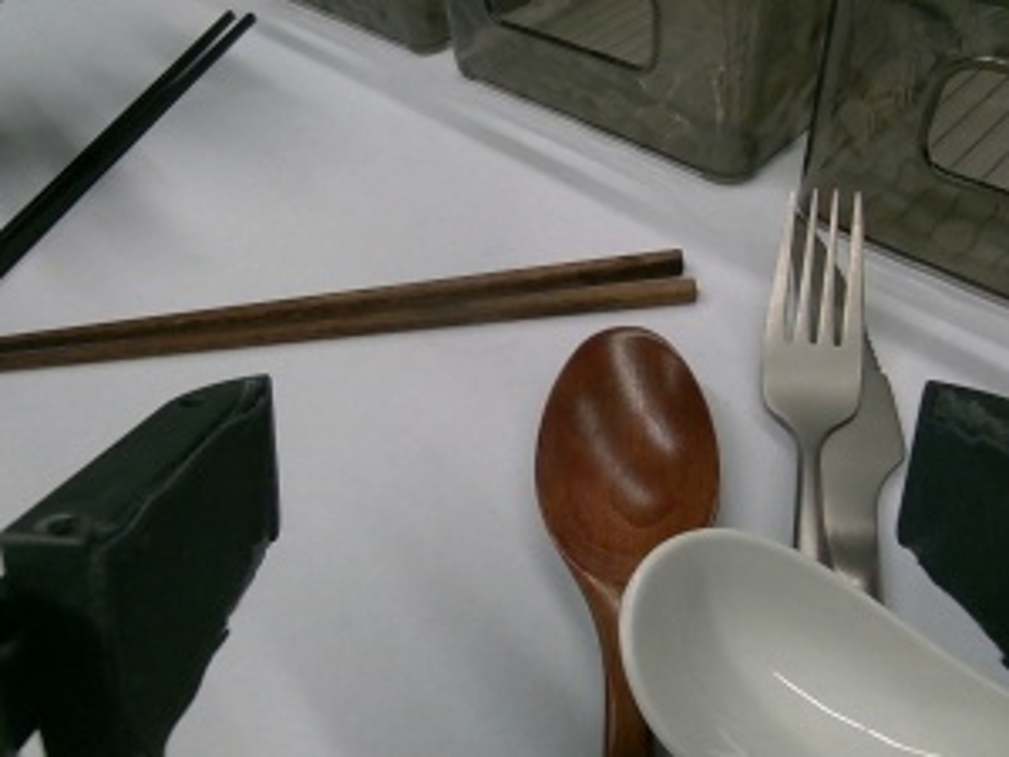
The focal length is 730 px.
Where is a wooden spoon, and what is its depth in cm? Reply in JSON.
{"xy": [627, 459], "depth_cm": 16.2}
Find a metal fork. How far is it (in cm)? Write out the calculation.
Pixel: (815, 361)
Edges: (761, 372), (858, 381)
Size in pixels = sqrt((858 - 761)^2 + (381 - 372)^2) = 97 px
Real size: about 2.3 cm
Depth = focal length * real size / size in pixels = 730 * 2.3 / 97 = 17.3 cm
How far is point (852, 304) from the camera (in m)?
0.188
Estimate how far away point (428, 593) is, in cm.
16.1
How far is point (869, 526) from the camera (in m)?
0.152
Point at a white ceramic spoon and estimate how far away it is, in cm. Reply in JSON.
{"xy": [778, 667], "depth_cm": 12.4}
